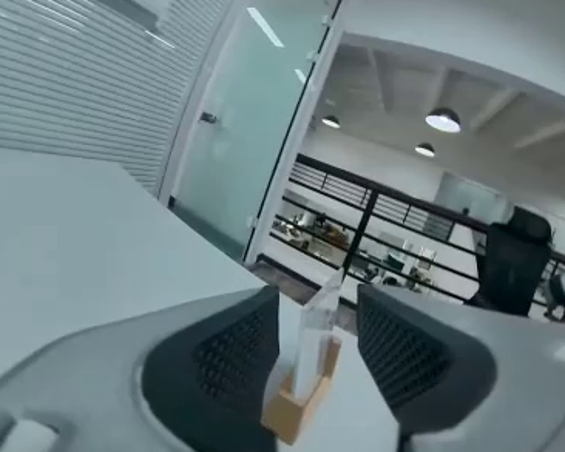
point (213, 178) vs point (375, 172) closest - point (213, 178)
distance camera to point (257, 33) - 1.60 metres
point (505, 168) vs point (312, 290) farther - point (505, 168)
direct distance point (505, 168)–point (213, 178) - 6.26 metres
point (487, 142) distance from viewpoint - 4.05 metres
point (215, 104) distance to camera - 1.89 metres
